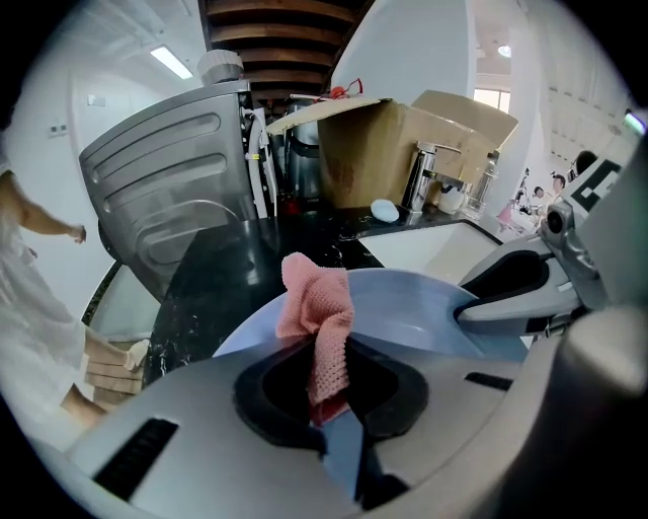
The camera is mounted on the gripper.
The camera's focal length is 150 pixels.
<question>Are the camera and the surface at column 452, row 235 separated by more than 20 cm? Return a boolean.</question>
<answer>true</answer>
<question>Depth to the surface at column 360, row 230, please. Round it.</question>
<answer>Its depth is about 27 cm.</answer>
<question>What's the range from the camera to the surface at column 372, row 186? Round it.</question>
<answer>It's about 39 cm away.</answer>
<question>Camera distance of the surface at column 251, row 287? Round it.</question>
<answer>16 cm or so.</answer>
